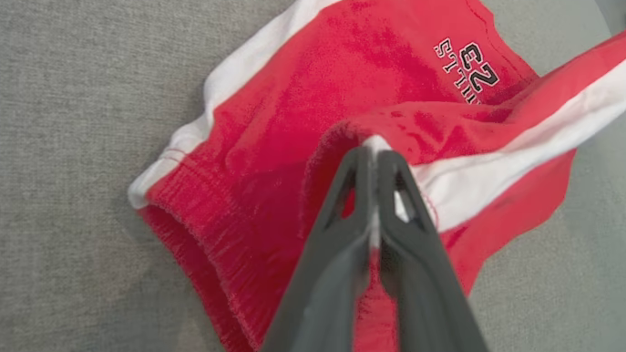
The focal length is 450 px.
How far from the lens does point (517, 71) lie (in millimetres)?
310

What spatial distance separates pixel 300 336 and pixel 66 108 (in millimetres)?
131

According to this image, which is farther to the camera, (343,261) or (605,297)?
(605,297)

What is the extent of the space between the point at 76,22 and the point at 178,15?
3.8 cm

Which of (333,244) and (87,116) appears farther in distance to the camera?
(87,116)

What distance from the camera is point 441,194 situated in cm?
11.7

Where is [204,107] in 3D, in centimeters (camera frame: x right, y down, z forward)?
(-4.3, -2.8, 18.2)

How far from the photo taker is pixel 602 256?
16.67 inches

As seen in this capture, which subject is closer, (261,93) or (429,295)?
(429,295)

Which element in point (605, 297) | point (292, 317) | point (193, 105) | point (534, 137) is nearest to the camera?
point (292, 317)

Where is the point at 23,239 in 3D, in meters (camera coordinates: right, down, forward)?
(-0.088, 0.019, 0.146)

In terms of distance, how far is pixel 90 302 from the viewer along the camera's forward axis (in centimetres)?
15.5

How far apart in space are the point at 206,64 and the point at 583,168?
40.2cm

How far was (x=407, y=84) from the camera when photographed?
0.246 meters

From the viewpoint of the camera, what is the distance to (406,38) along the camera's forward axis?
0.247 metres

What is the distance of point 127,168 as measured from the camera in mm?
166

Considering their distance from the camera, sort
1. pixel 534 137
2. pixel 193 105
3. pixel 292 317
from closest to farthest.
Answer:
1. pixel 292 317
2. pixel 534 137
3. pixel 193 105

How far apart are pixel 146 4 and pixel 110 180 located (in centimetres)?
7.2

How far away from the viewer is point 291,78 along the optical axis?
204 mm

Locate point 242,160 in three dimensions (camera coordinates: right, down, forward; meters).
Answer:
(-0.028, -0.006, 0.182)

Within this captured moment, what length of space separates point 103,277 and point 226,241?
4.1 centimetres

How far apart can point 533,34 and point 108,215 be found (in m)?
0.427

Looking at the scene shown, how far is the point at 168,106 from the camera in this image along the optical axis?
17.8cm
